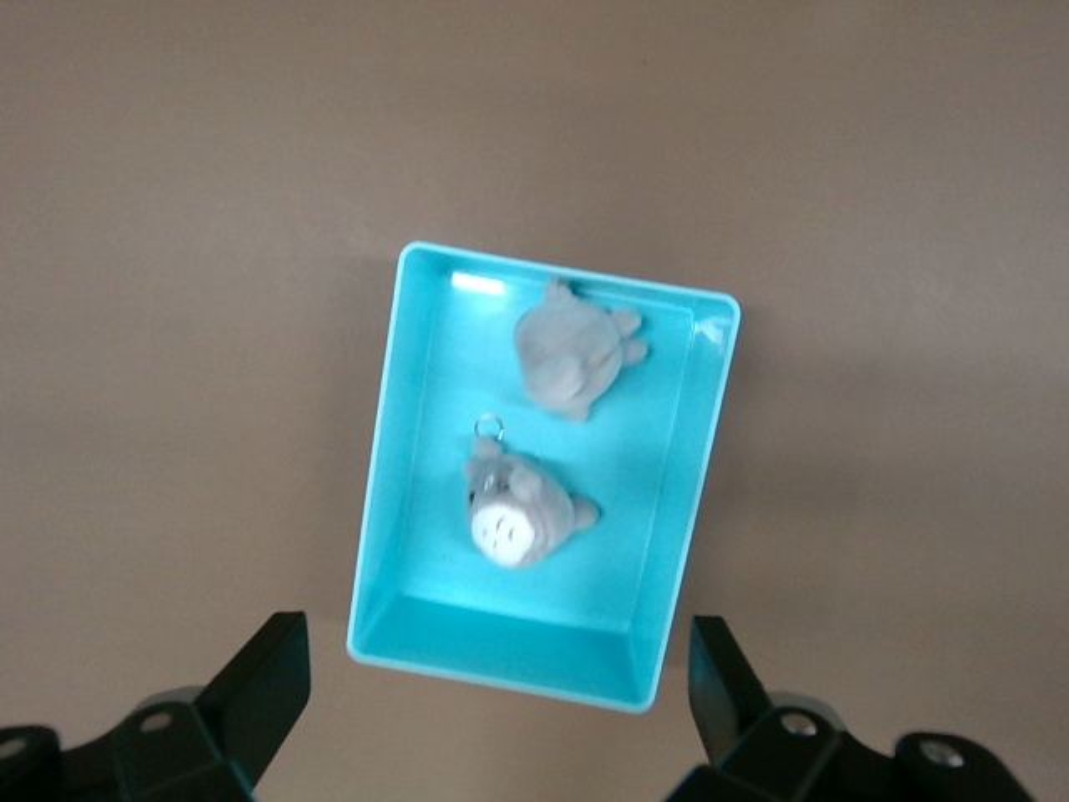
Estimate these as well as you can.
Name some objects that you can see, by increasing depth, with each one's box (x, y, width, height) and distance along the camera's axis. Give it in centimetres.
gray plush toy: [514, 279, 134, 142], 47.9 cm
gray plush toy: [466, 438, 134, 130], 50.5 cm
blue plastic tray: [347, 242, 393, 470], 59.6 cm

